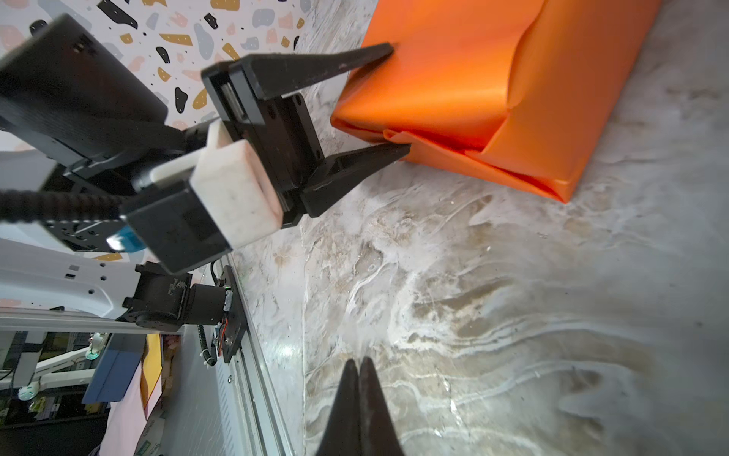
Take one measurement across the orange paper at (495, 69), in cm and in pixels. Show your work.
Physical span ≈ 14.0 cm
Edge pixels: (366, 35), (615, 102)
Span in pixels = √((615 - 366)² + (102 - 35)²) = 258 px
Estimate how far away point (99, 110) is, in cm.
14.2
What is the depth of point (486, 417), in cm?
13.1
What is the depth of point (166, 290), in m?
0.385
